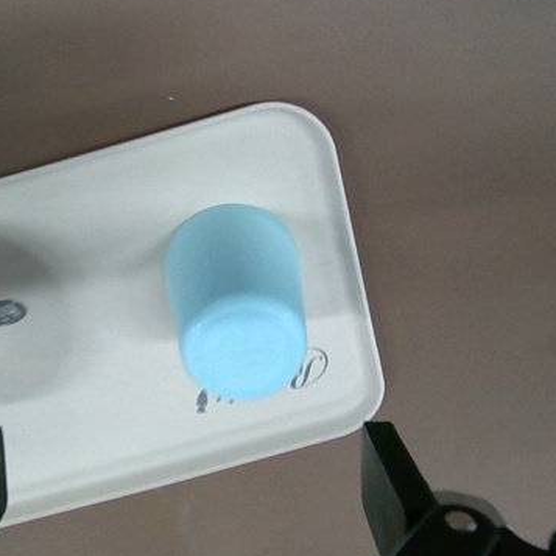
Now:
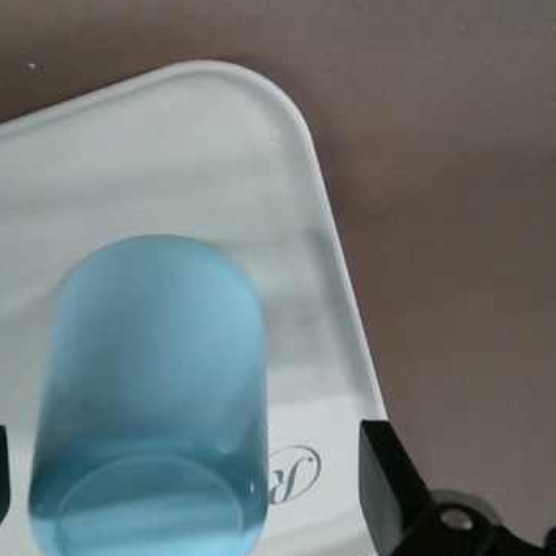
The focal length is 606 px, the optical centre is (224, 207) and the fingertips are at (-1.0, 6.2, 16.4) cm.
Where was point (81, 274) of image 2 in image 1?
[189, 225]
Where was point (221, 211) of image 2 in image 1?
[277, 191]
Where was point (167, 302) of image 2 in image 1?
[248, 240]
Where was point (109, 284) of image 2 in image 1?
[208, 228]
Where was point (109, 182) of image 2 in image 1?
[209, 171]
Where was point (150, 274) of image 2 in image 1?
[234, 223]
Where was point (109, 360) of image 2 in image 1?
[214, 264]
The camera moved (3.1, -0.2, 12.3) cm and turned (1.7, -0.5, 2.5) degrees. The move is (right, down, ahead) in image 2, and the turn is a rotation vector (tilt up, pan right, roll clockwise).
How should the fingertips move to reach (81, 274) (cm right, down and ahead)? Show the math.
In image 1: (189, 225)
Lens distortion: small
Corrected for the turn = (189, 225) rotated by (-1.7, 0.5, -2.5) degrees = (195, 244)
Shift in x = 195 − 81 = 114 px
Pixels from centre = 195 − 224 = -29 px
Depth = (focal length × move right − pixels from centre × move ahead) ÷ shift = (606 × 3.1 − (-29) × 12.3) ÷ 114 = (1878.6 − (-356.7)) ÷ 114 = 2235.3 ÷ 114 = 19.6 cm
Right of the camera = (x − centre x) × depth ÷ focal length = (81 − 224) × 19.6 ÷ 606 = -4.6 cm
Down from the camera = (y − centre y) × depth ÷ focal length = (274 − 207) × 19.6 ÷ 606 = 2.2 cm
From the fingertips = (right, down, depth) − fingertips = (-4.6, 2.2, 19.6) − (-1.0, 6.2, 16.4) = (-3.6, -4.0, 3.2) cm
Between the fingers? no
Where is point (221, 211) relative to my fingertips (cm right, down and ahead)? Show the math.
In image 1: (277, 191)
Lens distortion: small
Corrected for the turn = (277, 191) rotated by (-1.7, 0.5, -2.5) degrees = (282, 207)
Shift in x = 282 − 221 = 61 px
Pixels from centre = 282 − 224 = 58 px
Depth = (focal length × move right − pixels from centre × move ahead) ÷ shift = (606 × 3.1 − 58 × 12.3) ÷ 61 = (1878.6 − 713.4) ÷ 61 = 1165.2 ÷ 61 = 19.1 cm
Right of the camera = (x − centre x) × depth ÷ focal length = (221 − 224) × 19.1 ÷ 606 = -0.1 cm
Down from the camera = (y − centre y) × depth ÷ focal length = (211 − 207) × 19.1 ÷ 606 = 0.1 cm
From the fingertips = (right, down, depth) − fingertips = (-0.1, 0.1, 19.1) − (-1.0, 6.2, 16.4) = (0.9, -6.1, 2.7) cm
Between the fingers? no
